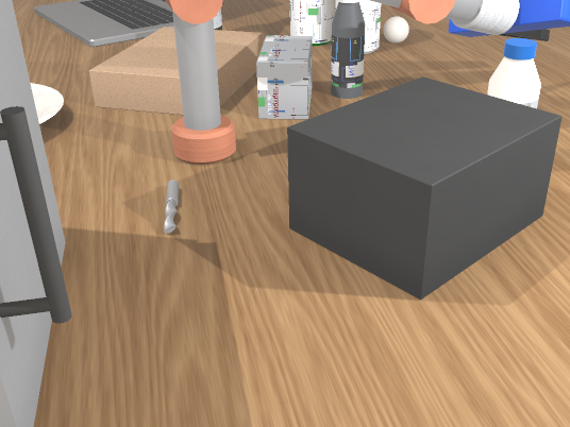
Query: How far does the ball at [396, 29] lie from the point of view of this shot?
1. 1.09 metres 2. 0.60 metres
Result: 1
Query: Work out how far point [330, 233] is from the box at [284, 78].
1. 0.30 metres 2. 0.09 metres 3. 0.16 metres 4. 0.56 metres
Result: 1
Query: Is point [392, 125] farther from the camera than the box at [284, 78], or is it the other way around?
1. the box at [284, 78] 2. point [392, 125]
Result: 1
Query: Pick the nearer of point [123, 39] and point [330, 233].
1. point [123, 39] 2. point [330, 233]
Result: 2
Query: how far away is point [408, 161] from the camera in this shot
1. 0.49 metres 2. 0.26 metres 3. 0.92 metres
Result: 1
